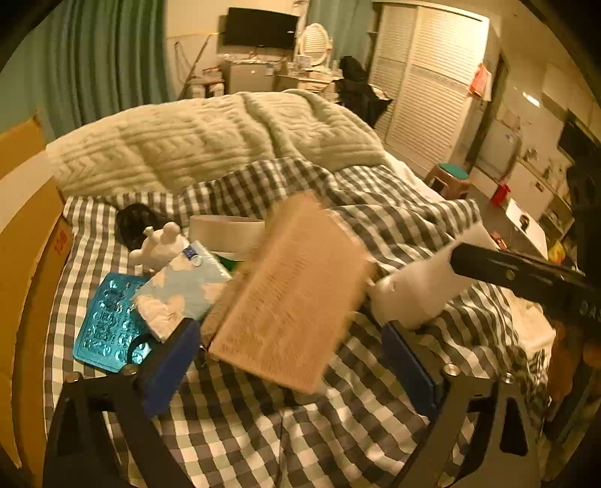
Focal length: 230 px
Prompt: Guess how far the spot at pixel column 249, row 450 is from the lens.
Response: It's about 9.9 centimeters away.

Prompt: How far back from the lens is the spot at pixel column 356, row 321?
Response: It's roughly 16.4 centimeters from the lens.

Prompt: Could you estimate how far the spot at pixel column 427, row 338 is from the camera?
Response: Roughly 12.8 centimeters from the viewpoint.

